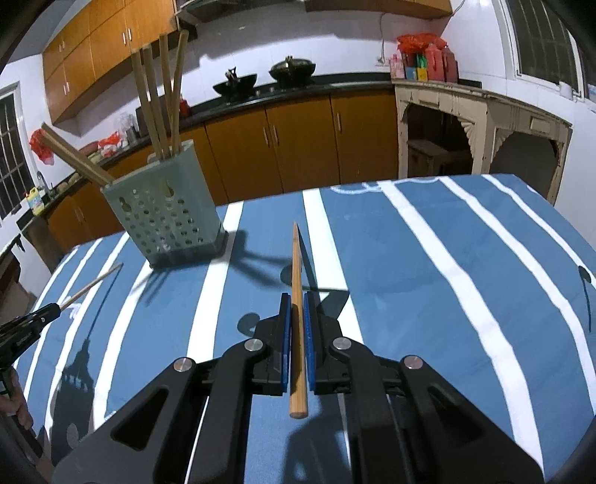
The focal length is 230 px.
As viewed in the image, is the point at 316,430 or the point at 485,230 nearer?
the point at 316,430

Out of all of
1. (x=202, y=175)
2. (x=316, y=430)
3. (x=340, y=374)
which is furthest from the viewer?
(x=202, y=175)

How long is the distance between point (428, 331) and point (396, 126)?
1.427 metres

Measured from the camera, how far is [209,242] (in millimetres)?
278

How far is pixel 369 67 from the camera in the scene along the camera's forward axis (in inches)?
55.72

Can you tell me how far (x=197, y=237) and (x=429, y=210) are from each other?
0.324 metres

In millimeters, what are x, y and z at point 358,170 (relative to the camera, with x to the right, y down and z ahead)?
(399, -473, 1437)

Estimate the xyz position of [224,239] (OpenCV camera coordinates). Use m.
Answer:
(-0.103, -0.003, 0.315)

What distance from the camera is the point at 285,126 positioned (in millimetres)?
1232

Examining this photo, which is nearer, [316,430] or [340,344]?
[340,344]

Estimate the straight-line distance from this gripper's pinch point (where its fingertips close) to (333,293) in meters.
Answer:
0.096

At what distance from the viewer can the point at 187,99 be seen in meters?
1.501

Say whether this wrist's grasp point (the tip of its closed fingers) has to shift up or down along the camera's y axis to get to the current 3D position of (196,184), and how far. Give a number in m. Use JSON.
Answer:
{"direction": "up", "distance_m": 0.103}

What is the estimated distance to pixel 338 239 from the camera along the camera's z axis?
0.281 metres

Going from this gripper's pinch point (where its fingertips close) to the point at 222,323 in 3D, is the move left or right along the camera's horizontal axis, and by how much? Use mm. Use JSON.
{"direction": "left", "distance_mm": 75}

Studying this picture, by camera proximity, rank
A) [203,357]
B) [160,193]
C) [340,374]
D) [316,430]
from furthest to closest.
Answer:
[160,193] > [203,357] > [316,430] > [340,374]

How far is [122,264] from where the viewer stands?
0.320m

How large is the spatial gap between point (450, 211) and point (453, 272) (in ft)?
0.426

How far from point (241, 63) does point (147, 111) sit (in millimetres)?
1800

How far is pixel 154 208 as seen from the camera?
23.5cm

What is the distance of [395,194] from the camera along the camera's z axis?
342 millimetres

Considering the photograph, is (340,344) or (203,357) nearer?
(340,344)

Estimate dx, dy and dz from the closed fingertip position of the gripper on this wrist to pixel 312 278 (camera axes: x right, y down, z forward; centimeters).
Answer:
(1.4, 0.2, 10.9)

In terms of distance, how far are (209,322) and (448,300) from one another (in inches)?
9.35

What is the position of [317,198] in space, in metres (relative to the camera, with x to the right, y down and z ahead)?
(0.032, -0.071, 0.369)

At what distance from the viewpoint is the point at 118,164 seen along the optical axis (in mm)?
1236

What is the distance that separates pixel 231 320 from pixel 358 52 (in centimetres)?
203.4
